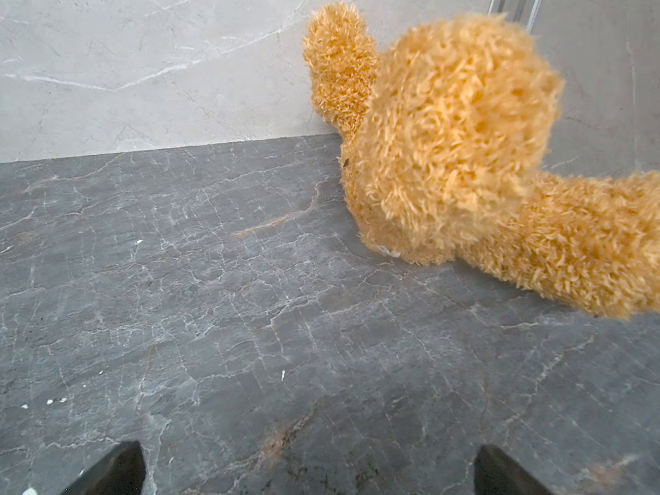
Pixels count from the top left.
Operator: How far off is the tan teddy bear at pixel (464,141) from the fingertips in each gripper direction? Round it.
Robot: 0.05 m to the right; 0.07 m up; 0.05 m forward
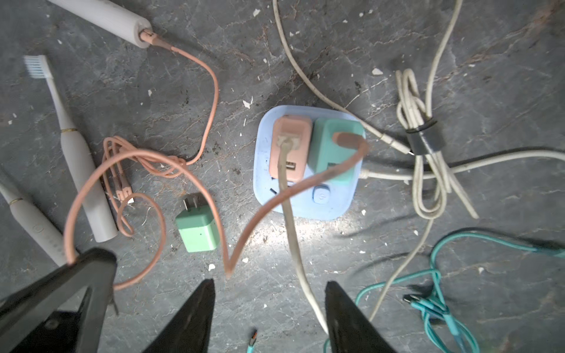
Operator: How far off is the pink adapter at pixel (300,156) from the fingertips in each gripper direction? Round it.
Robot: 0.02 m to the right; 0.04 m up; 0.06 m forward
